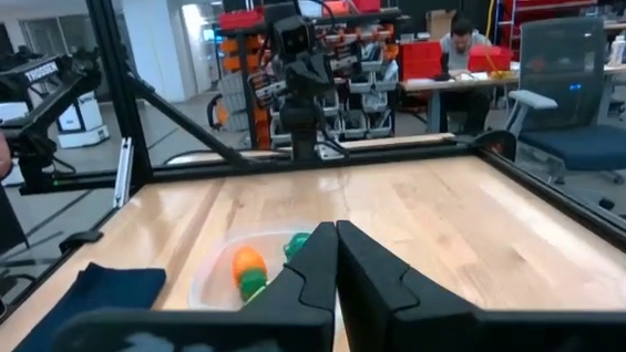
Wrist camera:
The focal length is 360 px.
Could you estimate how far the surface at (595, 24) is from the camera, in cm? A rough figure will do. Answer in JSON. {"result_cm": 236}
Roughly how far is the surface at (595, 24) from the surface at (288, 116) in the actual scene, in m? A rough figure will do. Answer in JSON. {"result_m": 2.61}
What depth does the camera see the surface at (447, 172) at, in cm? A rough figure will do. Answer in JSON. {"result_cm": 76}
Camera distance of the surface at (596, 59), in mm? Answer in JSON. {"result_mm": 2374}
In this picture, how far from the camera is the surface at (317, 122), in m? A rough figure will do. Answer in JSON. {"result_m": 0.78}
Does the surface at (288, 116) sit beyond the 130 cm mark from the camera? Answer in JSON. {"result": false}
